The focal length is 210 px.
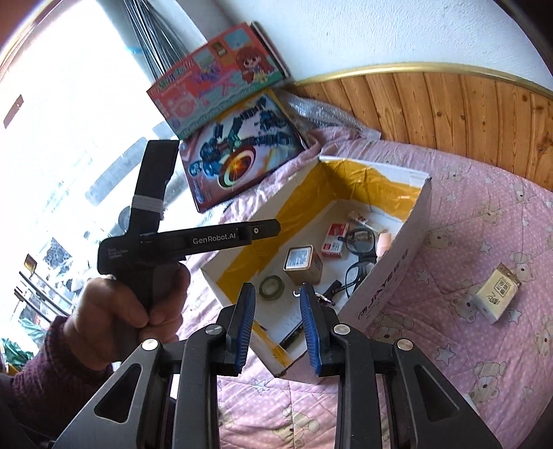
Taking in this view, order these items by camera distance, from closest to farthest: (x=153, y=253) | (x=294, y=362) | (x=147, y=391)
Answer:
(x=147, y=391) < (x=153, y=253) < (x=294, y=362)

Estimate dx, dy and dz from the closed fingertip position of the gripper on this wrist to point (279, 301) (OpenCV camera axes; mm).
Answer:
(3, 81, 233)

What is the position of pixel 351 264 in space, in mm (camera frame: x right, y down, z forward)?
(126, 51, 343)

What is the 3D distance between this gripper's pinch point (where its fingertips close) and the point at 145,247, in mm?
98

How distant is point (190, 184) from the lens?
737mm

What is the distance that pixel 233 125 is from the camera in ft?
2.273

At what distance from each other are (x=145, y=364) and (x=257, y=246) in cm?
33.3

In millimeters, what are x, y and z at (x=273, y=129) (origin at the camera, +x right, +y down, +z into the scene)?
(-10, -352, 655)

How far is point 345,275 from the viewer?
0.335 m

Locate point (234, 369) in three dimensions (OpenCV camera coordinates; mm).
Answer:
(-15, 48, 63)

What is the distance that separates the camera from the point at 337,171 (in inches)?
15.16

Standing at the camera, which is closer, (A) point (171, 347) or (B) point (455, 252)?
(A) point (171, 347)

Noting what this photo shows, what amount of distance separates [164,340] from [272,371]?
0.102 m

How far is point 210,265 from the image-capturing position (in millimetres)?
336

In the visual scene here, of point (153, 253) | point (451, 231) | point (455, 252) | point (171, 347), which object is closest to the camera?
point (171, 347)

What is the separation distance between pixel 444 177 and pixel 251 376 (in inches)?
21.46

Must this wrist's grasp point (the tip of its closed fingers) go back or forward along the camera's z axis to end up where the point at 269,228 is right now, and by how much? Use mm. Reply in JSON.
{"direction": "forward", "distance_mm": 89}

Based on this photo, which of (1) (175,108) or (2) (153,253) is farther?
(1) (175,108)

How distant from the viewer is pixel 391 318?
0.819 feet

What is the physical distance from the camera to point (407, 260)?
0.256m

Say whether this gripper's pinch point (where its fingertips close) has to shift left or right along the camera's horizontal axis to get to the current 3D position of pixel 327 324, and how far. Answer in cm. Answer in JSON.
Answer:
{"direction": "right", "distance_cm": 2.1}

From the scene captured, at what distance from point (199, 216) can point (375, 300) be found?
26.14 inches

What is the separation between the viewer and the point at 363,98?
1.631 feet

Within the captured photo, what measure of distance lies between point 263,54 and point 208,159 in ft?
1.495

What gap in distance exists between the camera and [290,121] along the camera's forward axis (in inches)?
25.25

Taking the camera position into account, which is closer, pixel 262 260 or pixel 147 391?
pixel 147 391

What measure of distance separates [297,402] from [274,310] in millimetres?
166
